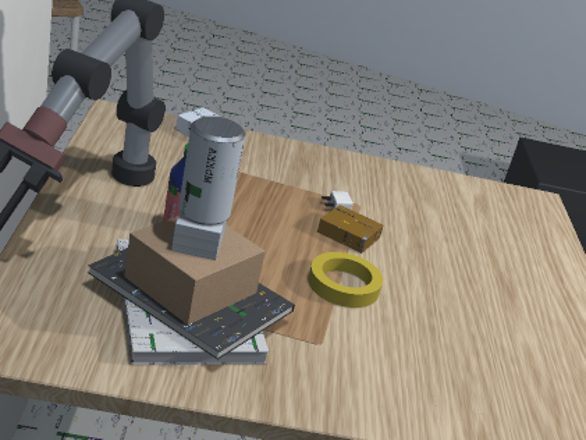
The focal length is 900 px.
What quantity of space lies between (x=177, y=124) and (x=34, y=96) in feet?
0.86

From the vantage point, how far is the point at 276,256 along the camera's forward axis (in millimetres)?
1369

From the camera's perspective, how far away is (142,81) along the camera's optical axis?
1.37m

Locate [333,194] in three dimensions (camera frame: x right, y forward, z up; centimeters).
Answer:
(6.9, 153.2, 4.4)

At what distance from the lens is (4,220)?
3.753ft

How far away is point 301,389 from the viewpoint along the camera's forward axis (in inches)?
44.00

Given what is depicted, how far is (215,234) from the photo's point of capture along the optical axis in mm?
1120

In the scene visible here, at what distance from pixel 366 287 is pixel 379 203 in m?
0.32

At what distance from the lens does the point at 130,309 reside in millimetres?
1152

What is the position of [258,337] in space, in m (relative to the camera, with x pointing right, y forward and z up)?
(-0.045, 1.155, -0.152)

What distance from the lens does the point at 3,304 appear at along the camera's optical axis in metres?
1.15

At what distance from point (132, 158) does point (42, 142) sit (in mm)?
295

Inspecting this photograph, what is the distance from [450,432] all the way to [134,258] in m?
0.46

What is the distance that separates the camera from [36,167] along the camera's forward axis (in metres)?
1.16

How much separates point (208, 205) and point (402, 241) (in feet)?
1.58

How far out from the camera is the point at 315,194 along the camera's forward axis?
1569 millimetres

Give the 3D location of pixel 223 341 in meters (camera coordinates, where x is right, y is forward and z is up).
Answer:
(-0.086, 1.114, -0.151)
